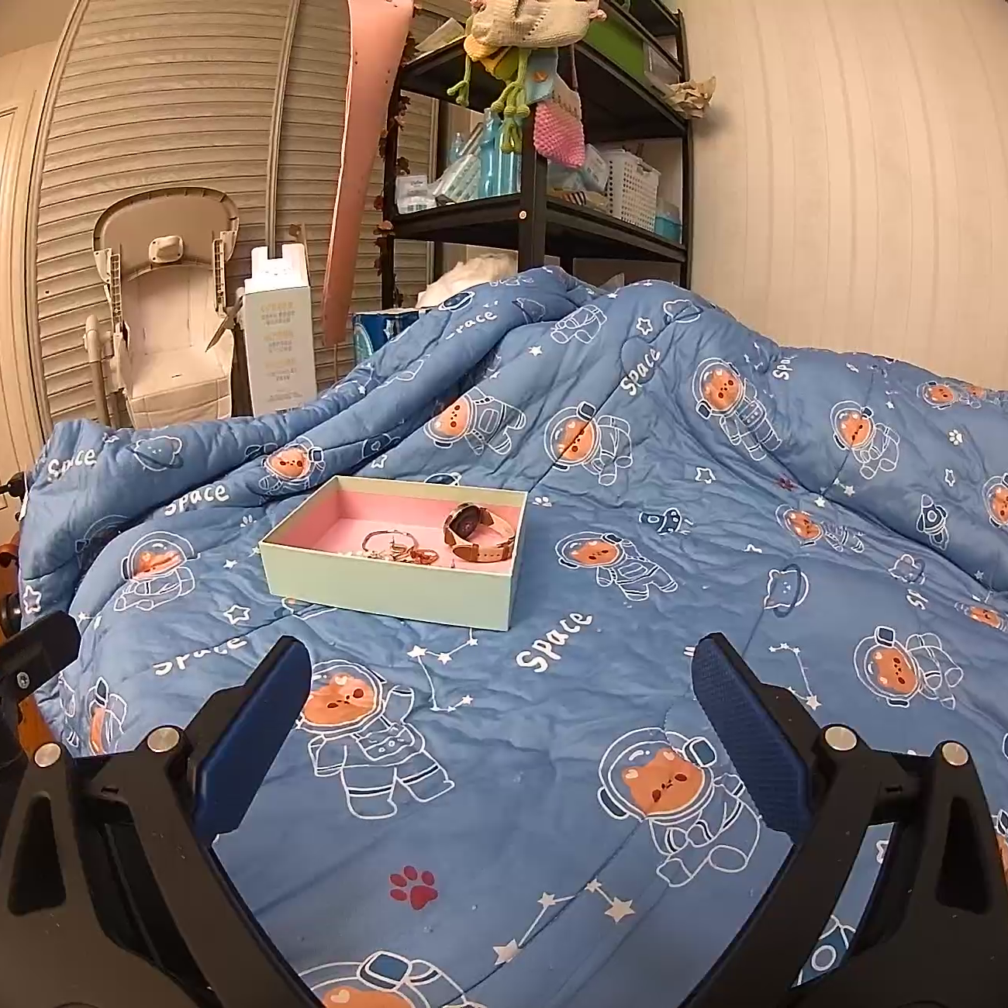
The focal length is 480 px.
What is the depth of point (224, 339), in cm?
116.8
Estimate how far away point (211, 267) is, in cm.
114.6
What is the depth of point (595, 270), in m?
1.52
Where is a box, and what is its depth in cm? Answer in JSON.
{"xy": [308, 564], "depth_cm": 33.6}
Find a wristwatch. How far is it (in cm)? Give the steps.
Position in the image: (467, 516)
Endpoints: (443, 527), (515, 540)
Size in pixels = √((515 - 443)² + (540 - 527)²) = 73 px
True size ≈ 6.9 cm
Distance from the camera = focal length · true size / size in pixels = 480 · 6.9 / 73 = 45.4 cm
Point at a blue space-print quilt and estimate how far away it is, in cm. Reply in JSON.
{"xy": [523, 816], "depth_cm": 19.7}
